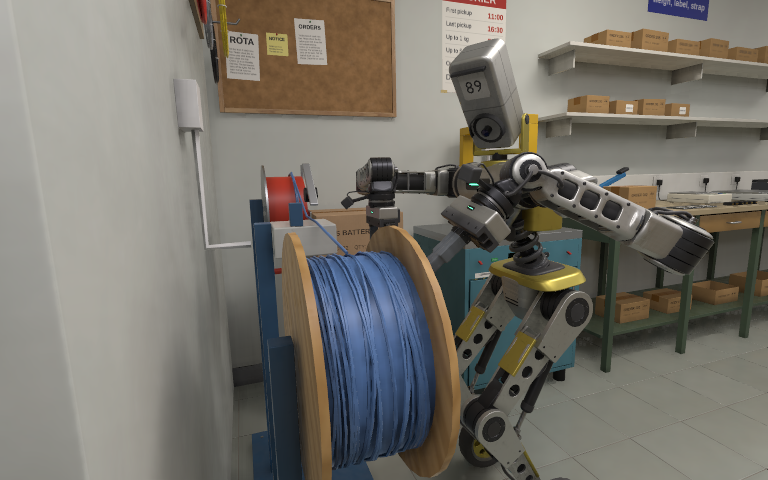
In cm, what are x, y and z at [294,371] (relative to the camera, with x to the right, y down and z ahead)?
(-14.9, 21.8, 65.5)

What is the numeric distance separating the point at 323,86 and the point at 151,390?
1.824 m

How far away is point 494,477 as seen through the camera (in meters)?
1.428

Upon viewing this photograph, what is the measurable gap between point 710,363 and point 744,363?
0.184 meters

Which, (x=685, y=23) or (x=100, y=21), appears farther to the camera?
(x=685, y=23)

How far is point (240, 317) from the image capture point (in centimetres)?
205.8

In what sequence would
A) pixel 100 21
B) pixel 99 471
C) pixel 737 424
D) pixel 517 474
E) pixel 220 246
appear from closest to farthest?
pixel 99 471, pixel 100 21, pixel 220 246, pixel 517 474, pixel 737 424

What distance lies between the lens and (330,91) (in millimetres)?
2031

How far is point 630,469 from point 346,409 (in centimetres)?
146.3

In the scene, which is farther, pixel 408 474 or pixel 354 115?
pixel 354 115

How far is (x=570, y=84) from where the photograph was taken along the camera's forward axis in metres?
2.547

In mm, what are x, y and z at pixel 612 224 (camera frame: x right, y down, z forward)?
(357, -24, 615)

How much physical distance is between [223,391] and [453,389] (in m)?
1.194

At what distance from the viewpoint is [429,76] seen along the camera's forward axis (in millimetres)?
2215

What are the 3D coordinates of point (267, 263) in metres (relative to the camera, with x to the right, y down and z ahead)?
(-0.286, 0.058, 0.967)

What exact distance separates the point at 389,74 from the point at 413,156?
45.6 cm

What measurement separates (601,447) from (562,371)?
1.675 feet

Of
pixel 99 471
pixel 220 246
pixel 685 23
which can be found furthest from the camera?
pixel 685 23

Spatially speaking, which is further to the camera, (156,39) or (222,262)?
(222,262)

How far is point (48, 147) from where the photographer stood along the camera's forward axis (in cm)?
26.2

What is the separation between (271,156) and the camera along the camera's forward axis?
199.3 cm

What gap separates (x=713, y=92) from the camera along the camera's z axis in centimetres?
300.3

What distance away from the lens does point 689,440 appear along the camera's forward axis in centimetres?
159.8
